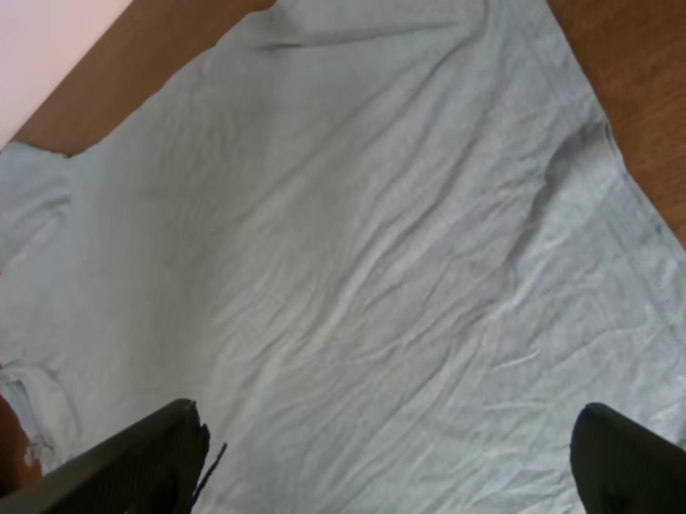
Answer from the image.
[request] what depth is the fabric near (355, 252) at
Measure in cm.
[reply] The depth is 36.5 centimetres.
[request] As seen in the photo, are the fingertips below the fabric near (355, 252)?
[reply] Yes.
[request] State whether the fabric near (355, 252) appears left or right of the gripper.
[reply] Going by the photo, left.
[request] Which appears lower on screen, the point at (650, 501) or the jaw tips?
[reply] The point at (650, 501) is lower in the 2D image.
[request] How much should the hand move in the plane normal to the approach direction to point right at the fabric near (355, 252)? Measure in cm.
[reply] Shift 2.7 centimetres to the left and 7.8 centimetres down.
